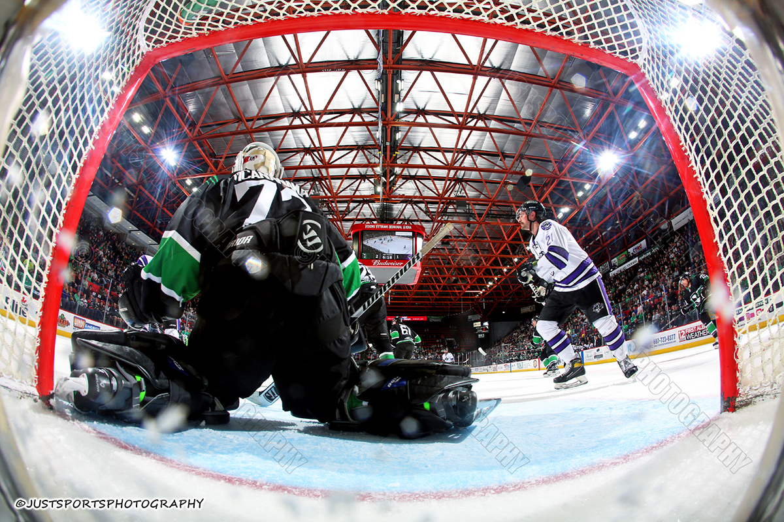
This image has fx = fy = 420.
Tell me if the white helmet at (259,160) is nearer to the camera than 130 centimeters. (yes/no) No
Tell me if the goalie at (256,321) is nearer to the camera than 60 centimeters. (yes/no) No
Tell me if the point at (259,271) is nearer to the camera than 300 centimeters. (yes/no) Yes
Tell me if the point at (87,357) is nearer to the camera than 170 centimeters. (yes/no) Yes
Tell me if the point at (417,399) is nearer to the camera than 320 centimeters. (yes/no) Yes
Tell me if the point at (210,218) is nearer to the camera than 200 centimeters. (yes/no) Yes
